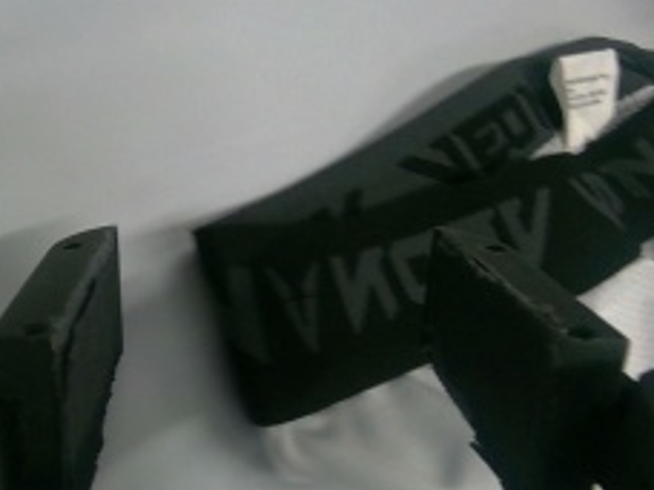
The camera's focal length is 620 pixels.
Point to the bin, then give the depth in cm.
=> not in frame
How far would I have to move to get from the spot at (x=348, y=482) to the spot at (x=64, y=58) in a straight line? (Unit: cm)
=> 10.4
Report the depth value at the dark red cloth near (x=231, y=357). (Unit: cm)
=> no dark red cloth in this image
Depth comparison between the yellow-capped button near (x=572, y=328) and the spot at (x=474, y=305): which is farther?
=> not found
